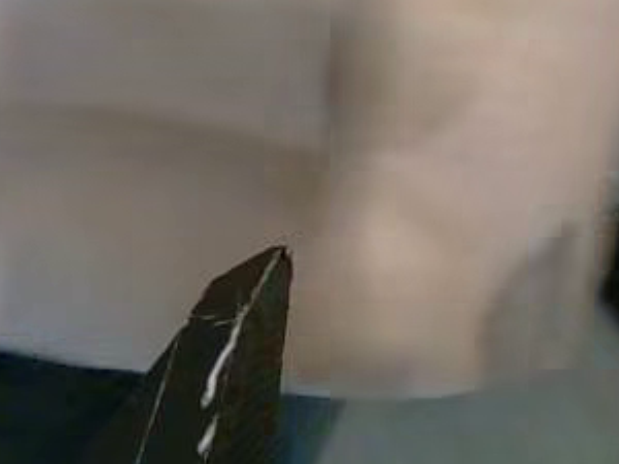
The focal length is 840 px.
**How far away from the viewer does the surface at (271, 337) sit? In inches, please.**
It's 4.1in away.

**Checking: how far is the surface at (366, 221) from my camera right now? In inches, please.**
Looks like 4.9in.

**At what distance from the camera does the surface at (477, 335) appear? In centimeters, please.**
The depth is 12.9cm.

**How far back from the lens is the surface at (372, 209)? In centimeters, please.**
That's 12.4cm.

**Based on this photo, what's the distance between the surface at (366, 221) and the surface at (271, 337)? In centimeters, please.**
2.9cm

